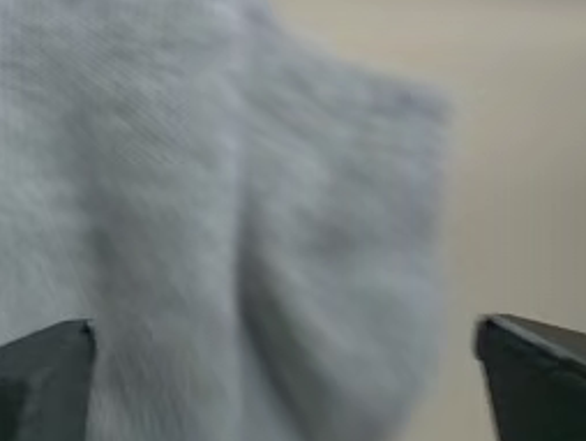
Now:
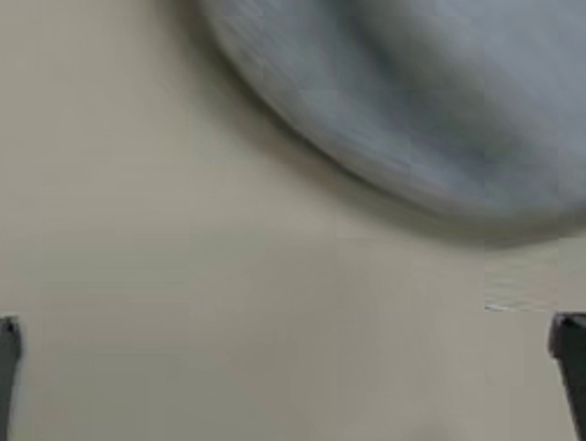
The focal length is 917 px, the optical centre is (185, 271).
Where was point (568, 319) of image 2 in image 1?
on the gripper
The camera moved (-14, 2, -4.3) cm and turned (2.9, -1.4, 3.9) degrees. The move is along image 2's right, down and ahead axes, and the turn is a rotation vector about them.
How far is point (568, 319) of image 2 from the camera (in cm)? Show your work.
Match in image 1: it moves with the camera, so can't triangulate
Depth ~ 9.7 cm
